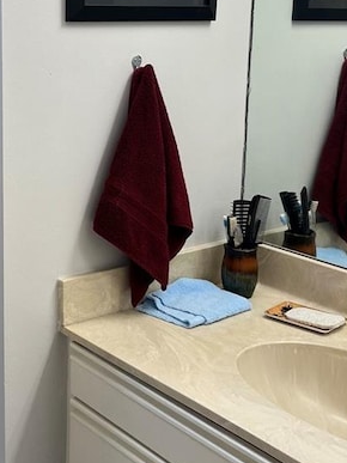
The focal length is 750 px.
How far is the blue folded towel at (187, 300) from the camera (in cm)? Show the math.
Edge pixels: (136, 308), (251, 305)
Physical size: about 26.4 cm
Apparent size = sqrt((251 - 136)^2 + (308 - 305)^2) = 115 px
Distance from the camera = focal length * physical size / apparent size = 750 * 26.4 / 115 = 172.2 cm
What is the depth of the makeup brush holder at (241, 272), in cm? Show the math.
Edge pixels: (240, 247), (240, 296)
Physical size: about 11.8 cm
Apparent size = 296 - 247 = 49 px
Distance from the camera = focal length * physical size / apparent size = 750 * 11.8 / 49 = 180.6 cm
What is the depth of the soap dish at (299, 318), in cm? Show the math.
Edge pixels: (268, 308), (343, 327)
Physical size: about 17.3 cm
Apparent size = sqrt((343 - 268)^2 + (327 - 308)^2) = 77 px
Distance from the camera = focal length * physical size / apparent size = 750 * 17.3 / 77 = 168.5 cm
